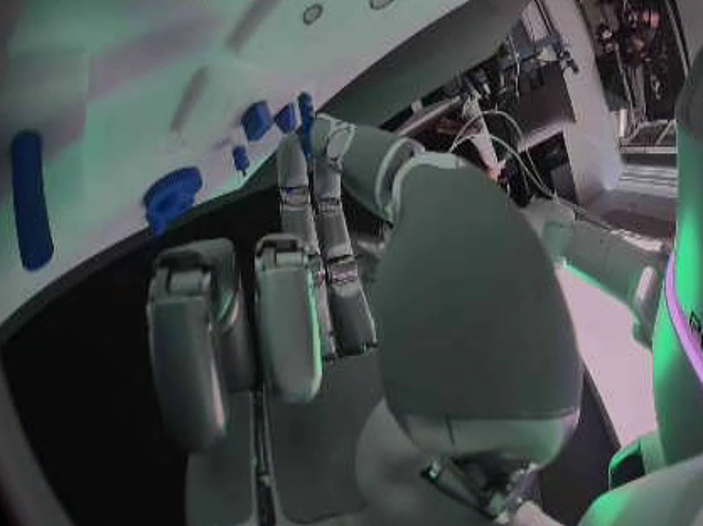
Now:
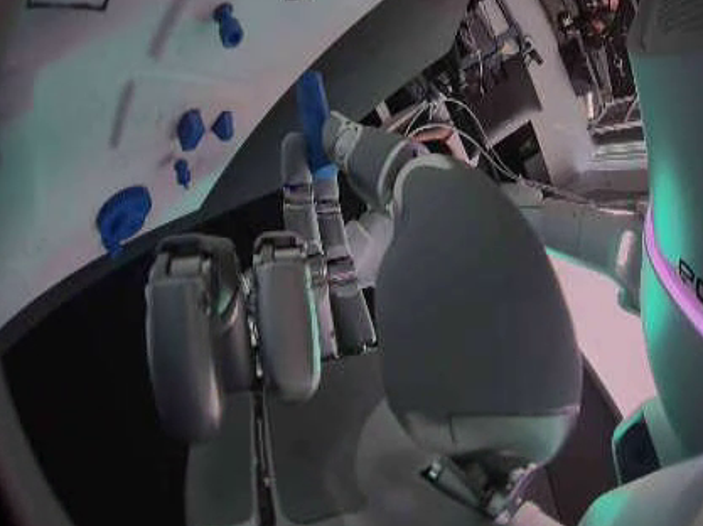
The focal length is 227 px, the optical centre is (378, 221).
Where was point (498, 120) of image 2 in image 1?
[530, 127]
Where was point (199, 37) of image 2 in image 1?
[283, 33]
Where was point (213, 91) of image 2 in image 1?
[281, 85]
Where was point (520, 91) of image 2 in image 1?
[554, 100]
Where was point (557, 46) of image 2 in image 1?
[594, 56]
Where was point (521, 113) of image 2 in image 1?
[554, 123]
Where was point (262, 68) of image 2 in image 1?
[331, 66]
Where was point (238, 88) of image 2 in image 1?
[305, 83]
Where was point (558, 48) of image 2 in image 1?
[595, 58]
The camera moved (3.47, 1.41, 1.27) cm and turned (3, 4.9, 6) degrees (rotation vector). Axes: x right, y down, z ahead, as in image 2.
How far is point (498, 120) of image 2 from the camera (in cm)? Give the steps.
Match in image 1: (530, 127)
Lens distortion: too large to triangulate
Depth by eye ≈ 132.2 cm
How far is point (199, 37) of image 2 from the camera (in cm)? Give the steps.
Match in image 1: (283, 33)
Lens distortion: too large to triangulate
Depth by eye ≈ 9.3 cm
